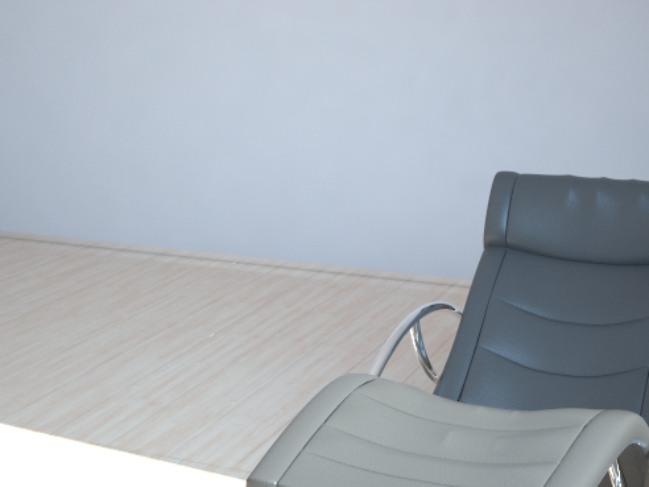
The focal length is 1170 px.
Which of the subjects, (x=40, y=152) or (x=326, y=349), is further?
(x=40, y=152)

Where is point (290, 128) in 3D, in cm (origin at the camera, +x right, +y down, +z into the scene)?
(-18, -61, 617)

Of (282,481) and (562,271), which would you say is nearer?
(282,481)

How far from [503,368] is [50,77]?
4098 mm

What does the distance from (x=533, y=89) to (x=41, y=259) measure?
2.93 m

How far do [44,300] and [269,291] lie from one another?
1.12 metres

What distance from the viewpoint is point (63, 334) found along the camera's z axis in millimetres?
5361

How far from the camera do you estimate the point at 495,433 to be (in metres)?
2.51

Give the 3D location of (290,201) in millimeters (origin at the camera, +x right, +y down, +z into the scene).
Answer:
(-179, -228, 6270)

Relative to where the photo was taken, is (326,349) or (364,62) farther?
(364,62)

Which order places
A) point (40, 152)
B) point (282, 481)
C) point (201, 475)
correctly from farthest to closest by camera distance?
1. point (40, 152)
2. point (201, 475)
3. point (282, 481)

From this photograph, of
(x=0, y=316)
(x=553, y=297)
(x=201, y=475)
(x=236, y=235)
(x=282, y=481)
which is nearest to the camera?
(x=282, y=481)

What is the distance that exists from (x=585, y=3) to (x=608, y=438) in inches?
134

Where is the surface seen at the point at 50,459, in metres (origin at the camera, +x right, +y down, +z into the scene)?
(-0.93, 0.74, 4.07)

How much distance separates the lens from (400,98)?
5872mm

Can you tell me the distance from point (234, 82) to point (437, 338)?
1.92 m

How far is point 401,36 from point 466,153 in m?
0.67

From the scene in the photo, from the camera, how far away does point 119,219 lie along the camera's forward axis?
22.2ft

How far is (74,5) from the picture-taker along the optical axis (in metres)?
6.56

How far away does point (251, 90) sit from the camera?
6.22 meters

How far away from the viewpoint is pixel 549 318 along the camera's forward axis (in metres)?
3.61

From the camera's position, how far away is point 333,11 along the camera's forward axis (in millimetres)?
5914

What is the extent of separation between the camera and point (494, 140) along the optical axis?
5.71 metres
